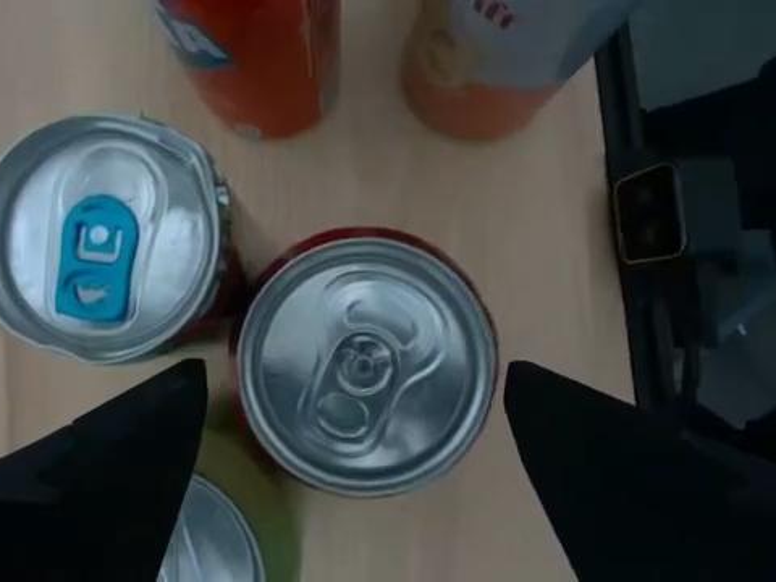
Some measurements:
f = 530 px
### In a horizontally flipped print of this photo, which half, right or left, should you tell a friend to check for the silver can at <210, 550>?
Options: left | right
right

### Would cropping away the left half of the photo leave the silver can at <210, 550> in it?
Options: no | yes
no

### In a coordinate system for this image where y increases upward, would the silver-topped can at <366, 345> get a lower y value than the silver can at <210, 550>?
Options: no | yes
no

